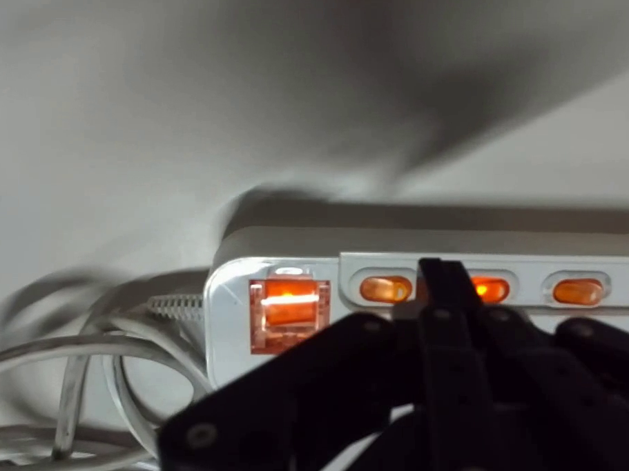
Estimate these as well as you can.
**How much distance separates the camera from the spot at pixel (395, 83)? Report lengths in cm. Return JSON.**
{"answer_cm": 21.4}

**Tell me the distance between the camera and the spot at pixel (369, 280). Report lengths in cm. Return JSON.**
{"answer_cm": 20.9}

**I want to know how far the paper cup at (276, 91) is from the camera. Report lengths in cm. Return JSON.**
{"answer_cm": null}

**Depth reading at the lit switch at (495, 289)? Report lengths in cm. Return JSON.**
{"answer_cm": 21.2}

